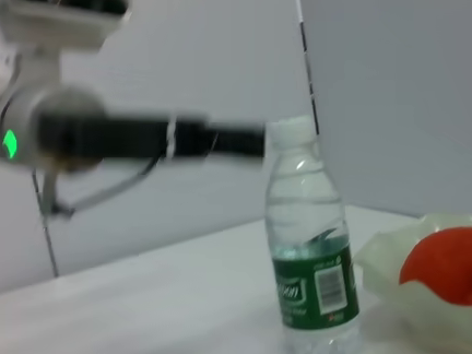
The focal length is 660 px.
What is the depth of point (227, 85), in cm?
93.9
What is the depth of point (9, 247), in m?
0.847
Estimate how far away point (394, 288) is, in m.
0.462
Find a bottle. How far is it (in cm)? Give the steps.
Position in the image: (306, 224)
Edge pixels: (270, 247), (348, 235)
Apparent size = sqrt((348 - 270)^2 + (247 - 235)^2) = 79 px
Actual size: about 5.7 cm
Distance from the camera = focal length * actual size / apparent size = 660 * 5.7 / 79 = 47.6 cm
